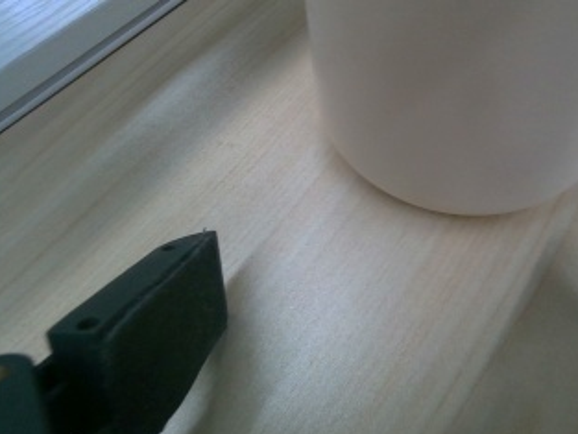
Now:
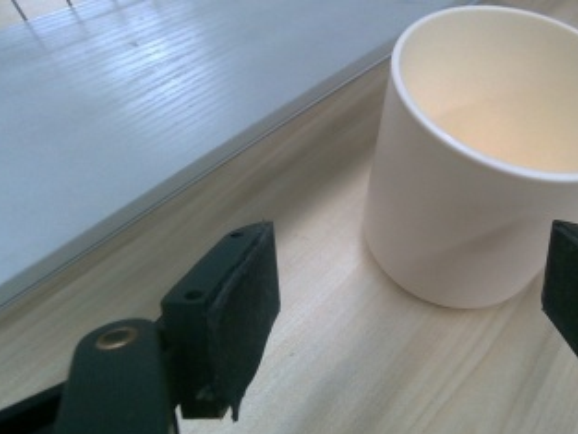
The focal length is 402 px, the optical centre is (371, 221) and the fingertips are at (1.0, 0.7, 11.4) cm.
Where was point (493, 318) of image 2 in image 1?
[545, 225]
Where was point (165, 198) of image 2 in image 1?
[13, 112]
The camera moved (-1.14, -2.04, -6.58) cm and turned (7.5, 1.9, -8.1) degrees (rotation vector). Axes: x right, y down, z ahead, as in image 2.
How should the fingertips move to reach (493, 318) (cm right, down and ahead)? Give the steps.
Same point in image 1: (545, 225)
Lens distortion: small
Corrected for the turn = (545, 225) rotated by (-7.5, -1.9, 8.1) degrees = (526, 301)
Parallax in x = 526 − 493 = 33 px
Pixels from centre = 526 − 371 = 155 px
Depth = (focal length × move right − pixels from centre × move ahead) / parallax = (402 × (-1.14) − 155 × (-6.58)) / 33 = (-458.28 − (-1019.9)) / 33 = 561.62 / 33 = 17.0 cm
Right of the camera = (x − centre x) × depth / focal length = (493 − 371) × 17.0 / 402 = 5.2 cm
Down from the camera = (y − centre y) × depth / focal length = (318 − 221) × 17.0 / 402 = 4.1 cm
From the fingertips = (right, down, depth) − fingertips = (5.2, 4.1, 17.0) − (1.0, 0.7, 11.4) = (4.2, 3.4, 5.6) cm
Between the fingers? no
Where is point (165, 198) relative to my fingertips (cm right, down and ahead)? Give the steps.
Same point in image 1: (13, 112)
Lens distortion: small
Corrected for the turn = (13, 112) rotated by (-7.5, -1.9, 8.1) degrees = (17, 115)
Parallax in x = 17 − 165 = -148 px
Pixels from centre = 17 − 371 = -354 px
Depth = (focal length × move right − pixels from centre × move ahead) / parallax = (402 × (-1.14) − (-354) × (-6.58)) / (-148) = (-458.28 − 2329.32) / (-148) = -2787.6 / (-148) = 18.8 cm
Right of the camera = (x − centre x) × depth / focal length = (165 − 371) × 18.8 / 402 = -9.6 cm
Down from the camera = (y − centre y) × depth / focal length = (198 − 221) × 18.8 / 402 = -1.1 cm
From the fingertips = (right, down, depth) − fingertips = (-9.6, -1.1, 18.8) − (1.0, 0.7, 11.4) = (-10.6, -1.8, 7.4) cm
Between the fingers? no
